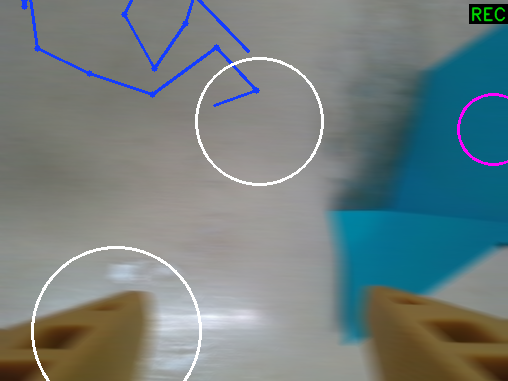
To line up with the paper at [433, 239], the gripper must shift right.
